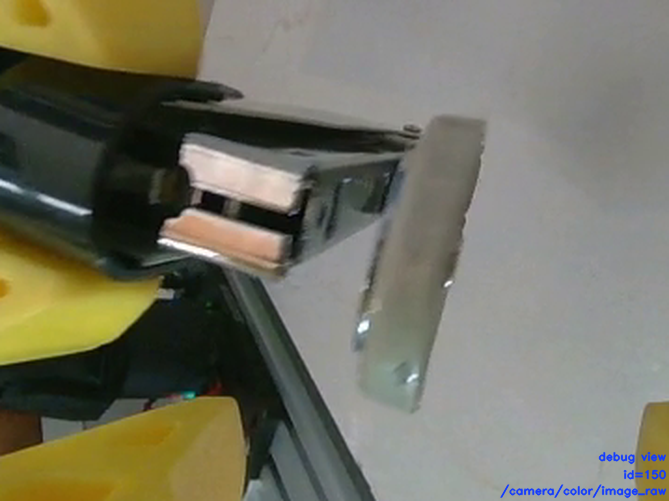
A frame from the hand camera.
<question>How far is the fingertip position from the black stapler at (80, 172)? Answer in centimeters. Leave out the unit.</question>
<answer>5.4</answer>
